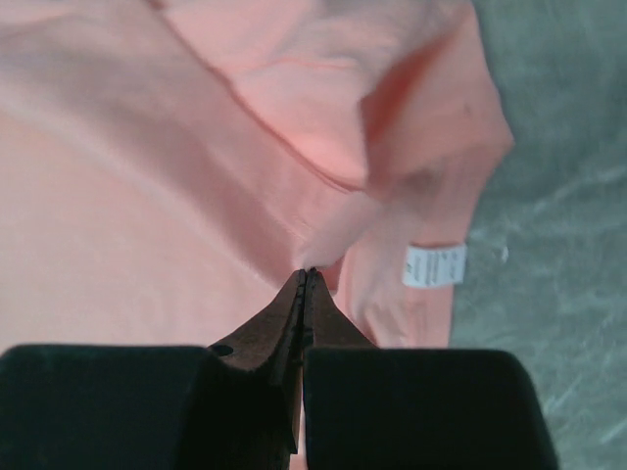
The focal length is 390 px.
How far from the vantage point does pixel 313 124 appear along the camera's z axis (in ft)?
0.629

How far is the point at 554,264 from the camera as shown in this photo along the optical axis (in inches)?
8.62

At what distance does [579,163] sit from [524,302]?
0.276ft

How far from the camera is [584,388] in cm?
24.3

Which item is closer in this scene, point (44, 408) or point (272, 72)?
point (44, 408)

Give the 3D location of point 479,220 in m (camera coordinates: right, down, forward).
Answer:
(0.089, -0.007, 0.216)

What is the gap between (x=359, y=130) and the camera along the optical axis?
0.180 meters

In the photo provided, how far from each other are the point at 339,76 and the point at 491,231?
0.120m

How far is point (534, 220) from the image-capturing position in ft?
0.696

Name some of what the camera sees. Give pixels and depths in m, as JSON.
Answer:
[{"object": "small white tag", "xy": [433, 265], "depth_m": 0.223}, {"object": "salmon-orange t-shirt", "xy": [148, 196], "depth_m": 0.230}]

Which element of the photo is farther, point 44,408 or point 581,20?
point 581,20

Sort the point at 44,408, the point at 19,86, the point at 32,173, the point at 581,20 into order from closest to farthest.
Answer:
the point at 44,408, the point at 581,20, the point at 19,86, the point at 32,173

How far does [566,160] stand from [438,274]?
0.090m

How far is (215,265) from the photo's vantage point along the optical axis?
24.3 cm

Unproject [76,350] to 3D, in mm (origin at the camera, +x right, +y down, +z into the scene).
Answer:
(-22, 11, 34)

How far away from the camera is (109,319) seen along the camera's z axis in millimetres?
266

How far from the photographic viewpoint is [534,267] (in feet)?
0.725

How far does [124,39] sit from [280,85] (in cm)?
9.1
